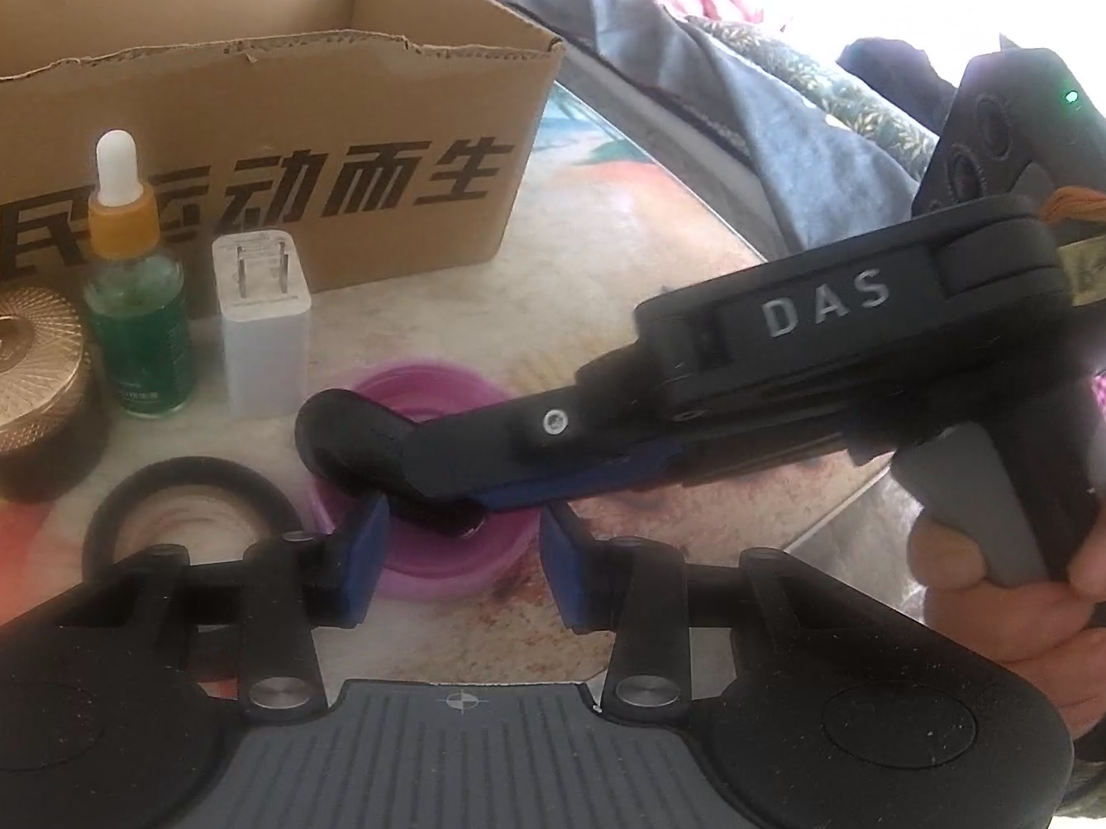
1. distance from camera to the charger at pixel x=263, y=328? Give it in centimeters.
Roughly 16.6 centimeters.
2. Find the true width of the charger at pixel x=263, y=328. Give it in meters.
Roughly 0.026 meters.
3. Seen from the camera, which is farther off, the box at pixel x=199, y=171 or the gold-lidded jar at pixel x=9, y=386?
The box.
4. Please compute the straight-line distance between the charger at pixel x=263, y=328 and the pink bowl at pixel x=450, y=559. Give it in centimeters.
Roughly 8.1 centimeters.
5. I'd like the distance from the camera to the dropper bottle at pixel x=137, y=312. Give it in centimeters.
Roughly 15.1 centimeters.
